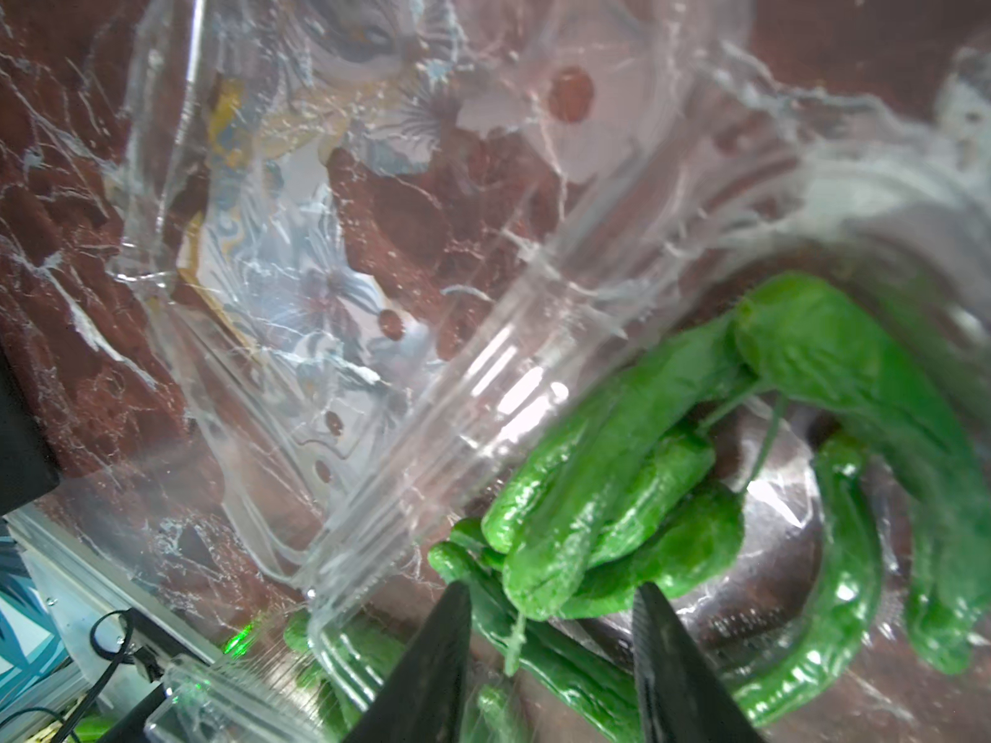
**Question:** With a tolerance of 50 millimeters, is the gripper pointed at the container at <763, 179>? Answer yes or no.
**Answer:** No.

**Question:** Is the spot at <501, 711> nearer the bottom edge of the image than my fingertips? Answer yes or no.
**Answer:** Yes.

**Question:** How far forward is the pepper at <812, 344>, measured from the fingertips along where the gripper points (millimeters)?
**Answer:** 10 millimeters.

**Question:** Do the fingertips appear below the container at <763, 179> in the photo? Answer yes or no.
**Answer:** Yes.

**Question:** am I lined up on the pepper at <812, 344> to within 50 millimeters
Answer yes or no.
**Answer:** No.

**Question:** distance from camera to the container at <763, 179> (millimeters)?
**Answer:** 90 millimeters.

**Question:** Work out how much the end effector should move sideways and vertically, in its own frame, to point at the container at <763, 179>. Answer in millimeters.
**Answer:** 45 millimeters to the right, then 81 millimeters up.

